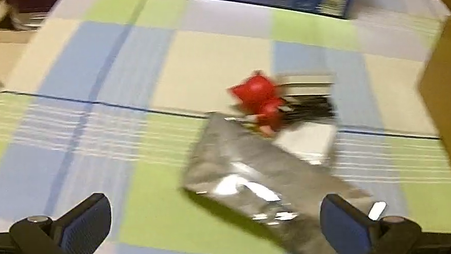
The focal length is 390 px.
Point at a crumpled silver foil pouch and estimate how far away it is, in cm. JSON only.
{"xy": [258, 187], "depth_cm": 31.6}
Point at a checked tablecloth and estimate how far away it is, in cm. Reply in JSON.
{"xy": [124, 99], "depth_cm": 43.8}
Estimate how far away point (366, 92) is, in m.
0.492
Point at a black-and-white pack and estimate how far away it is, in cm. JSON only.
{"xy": [312, 102], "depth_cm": 42.2}
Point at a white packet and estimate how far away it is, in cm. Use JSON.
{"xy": [307, 140], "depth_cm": 37.8}
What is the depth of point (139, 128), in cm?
41.1
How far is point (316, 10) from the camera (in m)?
0.620
